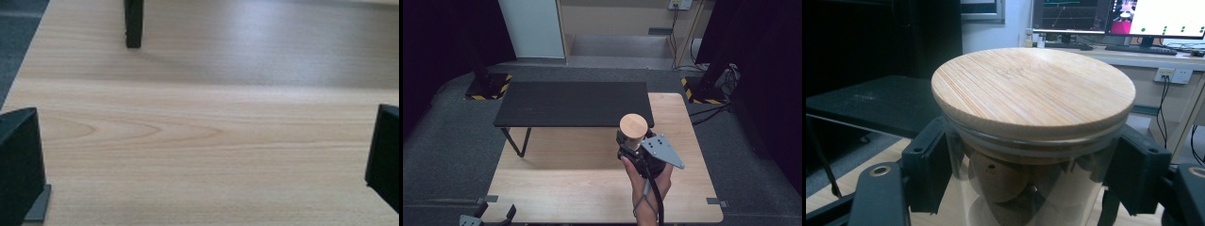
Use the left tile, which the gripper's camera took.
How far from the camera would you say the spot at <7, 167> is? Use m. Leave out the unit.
0.071
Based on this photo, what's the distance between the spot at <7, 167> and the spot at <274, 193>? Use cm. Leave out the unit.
15.5
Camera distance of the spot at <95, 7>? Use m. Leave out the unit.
0.357
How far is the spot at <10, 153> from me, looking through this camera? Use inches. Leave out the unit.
2.8
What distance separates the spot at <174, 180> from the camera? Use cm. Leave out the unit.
19.2
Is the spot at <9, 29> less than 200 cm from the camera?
Yes
